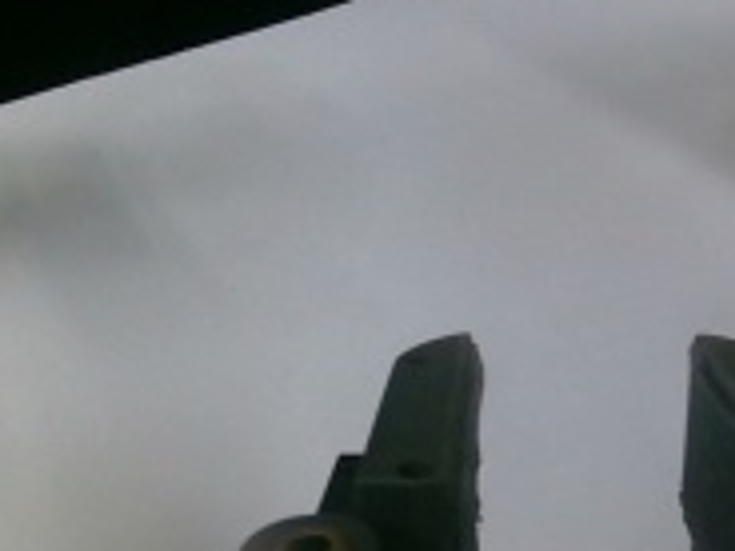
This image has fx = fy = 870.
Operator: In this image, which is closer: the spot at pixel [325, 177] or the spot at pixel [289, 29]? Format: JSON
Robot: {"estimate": "spot at pixel [325, 177]"}
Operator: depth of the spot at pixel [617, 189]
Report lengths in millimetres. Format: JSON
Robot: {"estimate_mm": 268}
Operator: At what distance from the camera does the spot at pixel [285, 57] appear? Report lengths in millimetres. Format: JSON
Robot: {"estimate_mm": 421}
